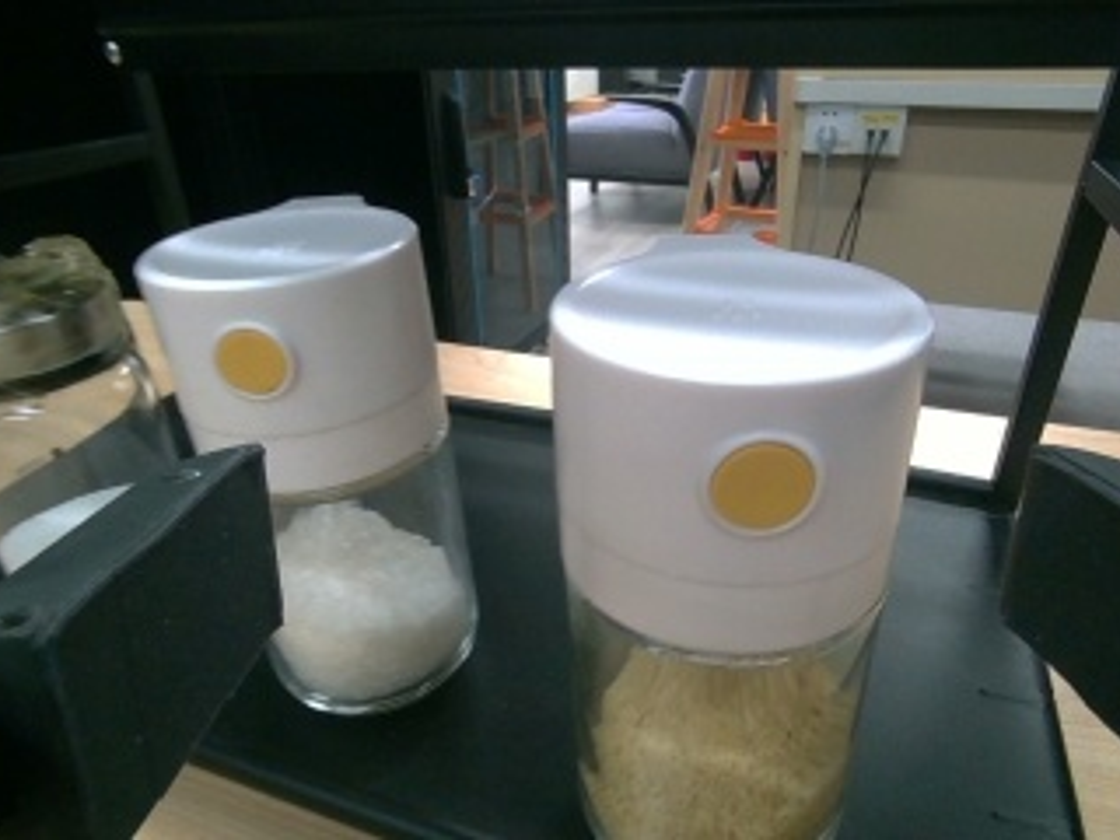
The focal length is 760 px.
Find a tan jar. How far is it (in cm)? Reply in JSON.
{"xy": [736, 526], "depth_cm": 10.7}
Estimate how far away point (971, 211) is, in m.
1.346
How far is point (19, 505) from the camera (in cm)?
21.4
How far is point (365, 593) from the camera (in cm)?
18.5
